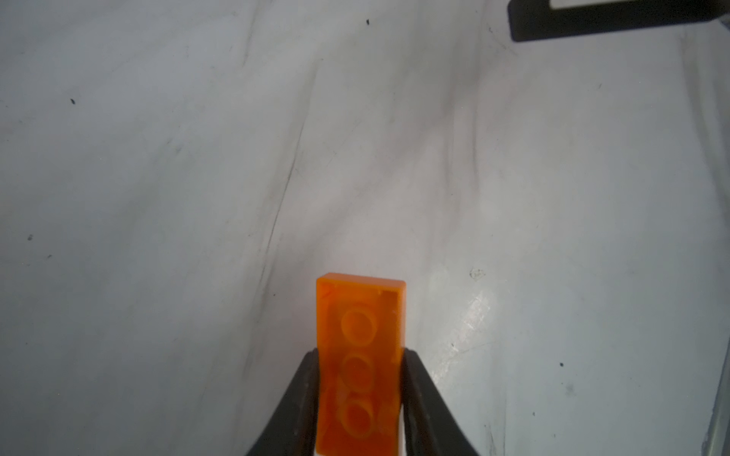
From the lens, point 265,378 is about 13.2 centimetres away.
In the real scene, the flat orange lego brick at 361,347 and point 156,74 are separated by 20.3 centimetres, point to point.
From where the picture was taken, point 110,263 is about 13.4 centimetres away.
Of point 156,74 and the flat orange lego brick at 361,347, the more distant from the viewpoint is point 156,74.
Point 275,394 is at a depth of 13.1 centimetres.
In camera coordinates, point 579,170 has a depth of 20.6 centimetres.
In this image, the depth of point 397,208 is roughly 16.9 centimetres.
